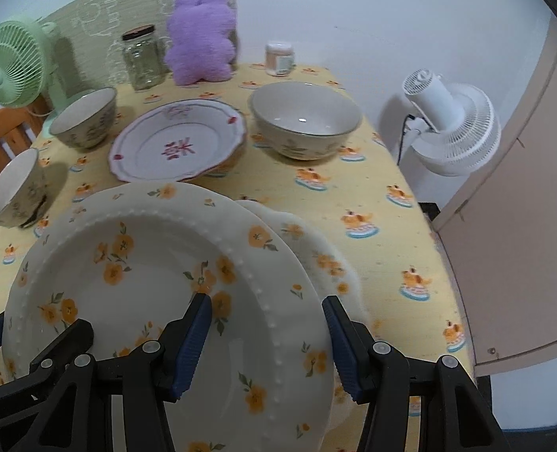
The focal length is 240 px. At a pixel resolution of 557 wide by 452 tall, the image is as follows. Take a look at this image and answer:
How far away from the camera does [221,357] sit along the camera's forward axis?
0.354ft

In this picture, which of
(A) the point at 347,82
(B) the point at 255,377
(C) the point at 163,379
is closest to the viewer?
(C) the point at 163,379

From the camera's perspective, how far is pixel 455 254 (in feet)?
3.370

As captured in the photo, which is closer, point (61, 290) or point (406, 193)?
point (61, 290)

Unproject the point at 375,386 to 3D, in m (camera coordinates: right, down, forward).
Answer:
(0.032, 0.051, 0.061)

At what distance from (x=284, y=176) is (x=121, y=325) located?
0.736 feet

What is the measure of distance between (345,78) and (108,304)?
67.5cm

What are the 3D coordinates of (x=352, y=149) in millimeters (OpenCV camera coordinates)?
(104, -108, 320)

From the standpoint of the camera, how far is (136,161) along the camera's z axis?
265 millimetres

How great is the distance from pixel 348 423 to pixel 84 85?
804 millimetres

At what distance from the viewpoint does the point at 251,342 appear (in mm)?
102

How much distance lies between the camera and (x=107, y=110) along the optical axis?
0.255m

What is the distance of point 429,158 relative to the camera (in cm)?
50.7

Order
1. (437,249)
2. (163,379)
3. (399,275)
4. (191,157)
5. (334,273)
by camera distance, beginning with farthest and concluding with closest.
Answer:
(191,157)
(437,249)
(399,275)
(334,273)
(163,379)

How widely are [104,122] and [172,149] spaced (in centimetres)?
12.7

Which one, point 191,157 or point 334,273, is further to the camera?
point 191,157

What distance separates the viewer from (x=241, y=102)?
0.365m

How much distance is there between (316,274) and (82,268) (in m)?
0.168

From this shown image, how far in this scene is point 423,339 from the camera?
0.185 m

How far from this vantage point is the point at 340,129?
27.0 centimetres

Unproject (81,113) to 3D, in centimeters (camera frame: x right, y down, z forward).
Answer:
(-32.9, -19.8, 27.8)

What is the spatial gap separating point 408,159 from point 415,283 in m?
0.816

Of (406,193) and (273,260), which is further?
(406,193)
